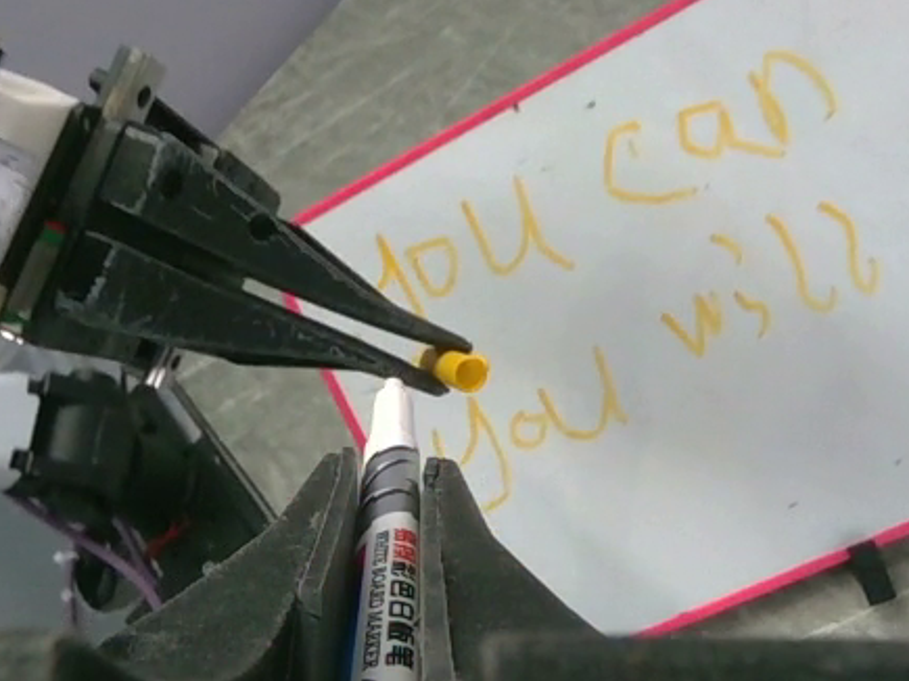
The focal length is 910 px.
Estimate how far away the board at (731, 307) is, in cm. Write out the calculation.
True size: about 27.1 cm
Opposite edges: (594, 49), (856, 541)
Apparent size = sqrt((856 - 594)^2 + (541 - 49)^2) = 557 px
Distance from the camera = focal length * true size / apparent size = 910 * 27.1 / 557 = 44.3 cm
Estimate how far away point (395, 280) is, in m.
0.47
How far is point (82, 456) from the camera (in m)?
0.56
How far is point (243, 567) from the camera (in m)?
0.10
